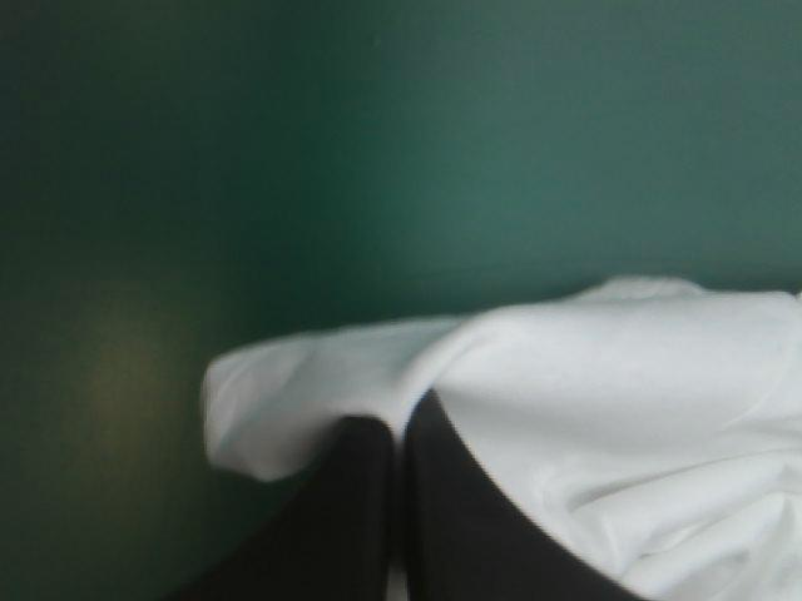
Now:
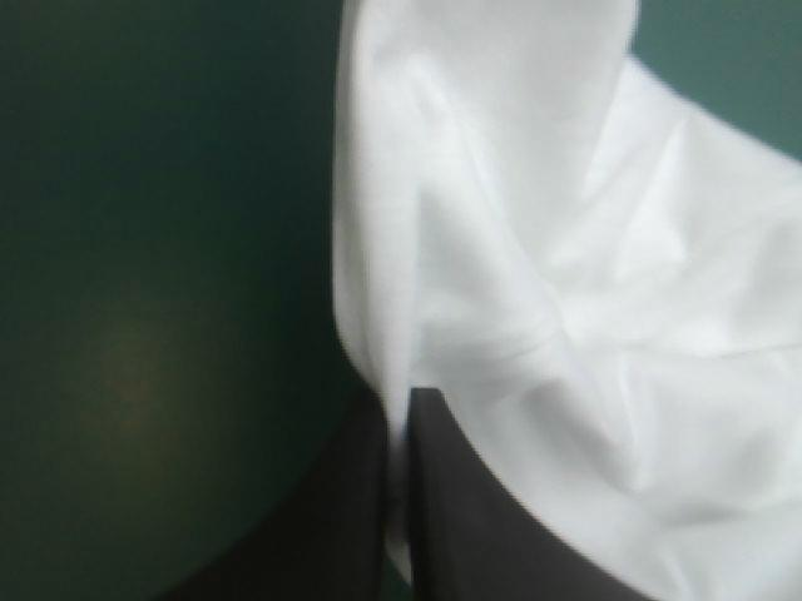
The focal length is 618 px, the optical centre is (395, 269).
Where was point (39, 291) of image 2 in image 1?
[315, 104]
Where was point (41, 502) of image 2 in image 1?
[286, 236]
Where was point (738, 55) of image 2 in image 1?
[741, 34]
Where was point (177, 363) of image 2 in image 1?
[386, 163]
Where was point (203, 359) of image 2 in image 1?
[402, 163]
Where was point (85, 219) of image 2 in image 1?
[352, 67]
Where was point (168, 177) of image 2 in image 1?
[405, 50]
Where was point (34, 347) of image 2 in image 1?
[304, 138]
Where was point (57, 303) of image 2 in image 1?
[324, 114]
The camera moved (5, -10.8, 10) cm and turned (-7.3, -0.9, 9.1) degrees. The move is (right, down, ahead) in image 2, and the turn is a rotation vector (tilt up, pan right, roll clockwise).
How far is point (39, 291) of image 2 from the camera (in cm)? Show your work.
Same point in image 1: (315, 104)
Lens distortion: small
Corrected for the turn = (315, 104) rotated by (7.3, 0.9, -9.1) degrees = (289, 32)
Shift in y = 32 - 291 = -259 px
Pixels from centre = 32 - 269 = -237 px
Depth = (focal length × move down - pixels from centre × move ahead) / shift = (618 × (-10.8) - (-237) × 10) / (-259) = (-6674.4 - (-2370)) / (-259) = -4304.4 / (-259) = 16.6 cm
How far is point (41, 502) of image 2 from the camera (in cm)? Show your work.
Same point in image 1: (286, 236)
Lens distortion: small
Corrected for the turn = (286, 236) rotated by (7.3, 0.9, -9.1) degrees = (284, 174)
Shift in y = 174 - 502 = -328 px
Pixels from centre = 174 - 269 = -95 px
Depth = (focal length × move down - pixels from centre × move ahead) / shift = (618 × (-10.8) - (-95) × 10) / (-328) = (-6674.4 - (-950)) / (-328) = -5724.4 / (-328) = 17.5 cm
